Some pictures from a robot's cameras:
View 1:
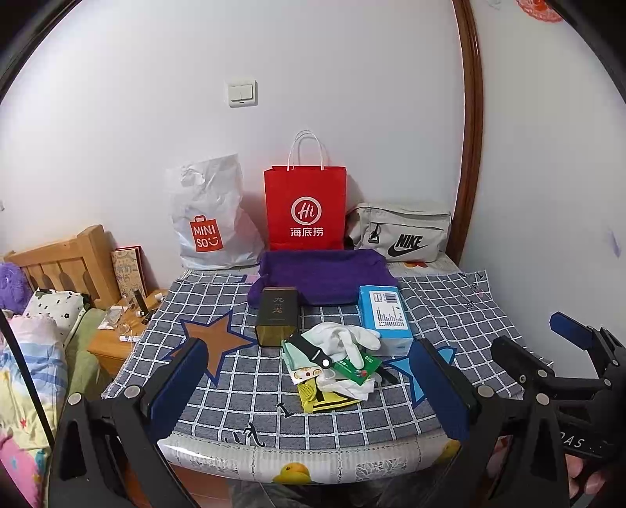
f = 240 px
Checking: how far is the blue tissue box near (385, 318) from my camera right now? 437 millimetres
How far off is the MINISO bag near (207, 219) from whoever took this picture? 568 millimetres
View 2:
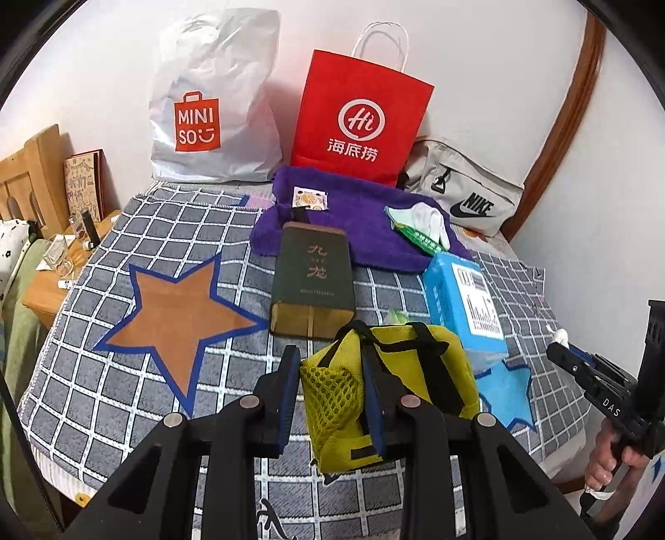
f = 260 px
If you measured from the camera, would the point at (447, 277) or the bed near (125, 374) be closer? The bed near (125, 374)
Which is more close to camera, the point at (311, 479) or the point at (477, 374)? The point at (311, 479)
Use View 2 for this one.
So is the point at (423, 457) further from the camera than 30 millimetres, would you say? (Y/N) Y
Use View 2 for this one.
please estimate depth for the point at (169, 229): 316 millimetres
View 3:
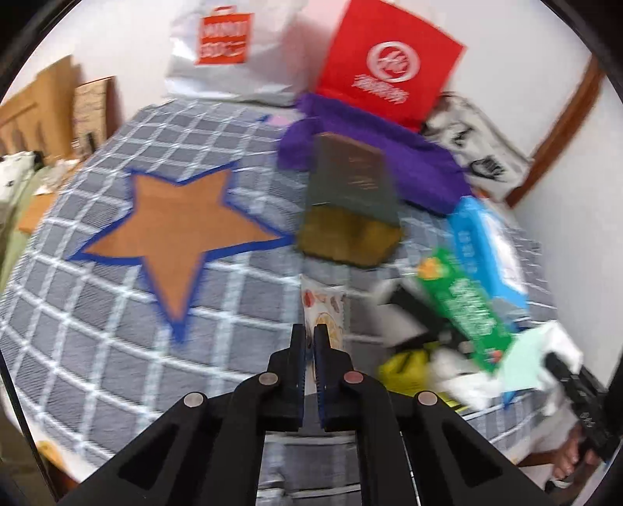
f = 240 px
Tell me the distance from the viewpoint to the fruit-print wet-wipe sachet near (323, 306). 147 millimetres
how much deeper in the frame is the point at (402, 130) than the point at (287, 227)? 172 millimetres
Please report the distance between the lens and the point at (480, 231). 232 millimetres
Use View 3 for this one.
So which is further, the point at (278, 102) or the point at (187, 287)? The point at (278, 102)
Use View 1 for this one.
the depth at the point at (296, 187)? 631 millimetres
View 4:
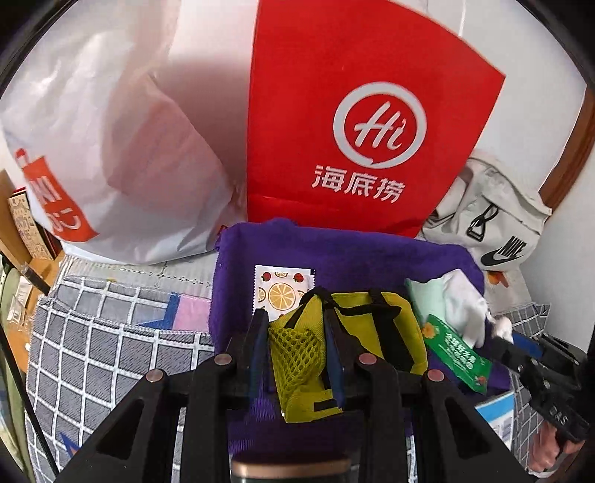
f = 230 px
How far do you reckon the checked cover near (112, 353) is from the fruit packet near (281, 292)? 189 millimetres
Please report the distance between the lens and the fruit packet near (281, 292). 224 millimetres
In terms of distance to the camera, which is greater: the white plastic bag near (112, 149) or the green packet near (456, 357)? The green packet
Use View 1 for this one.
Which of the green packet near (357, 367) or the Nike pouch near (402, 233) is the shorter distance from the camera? The green packet
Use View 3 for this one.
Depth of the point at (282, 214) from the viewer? 214 millimetres
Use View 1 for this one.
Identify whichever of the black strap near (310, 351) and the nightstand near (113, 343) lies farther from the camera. The nightstand
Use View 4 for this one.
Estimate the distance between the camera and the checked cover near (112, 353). 157 millimetres
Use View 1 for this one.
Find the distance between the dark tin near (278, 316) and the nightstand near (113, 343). 658 millimetres
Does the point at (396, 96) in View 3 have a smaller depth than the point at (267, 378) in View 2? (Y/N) N
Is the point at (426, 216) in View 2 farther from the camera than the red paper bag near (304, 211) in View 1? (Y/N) N
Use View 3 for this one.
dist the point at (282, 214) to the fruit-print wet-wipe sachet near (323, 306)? 105 millimetres
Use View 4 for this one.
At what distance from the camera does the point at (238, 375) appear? 72 millimetres
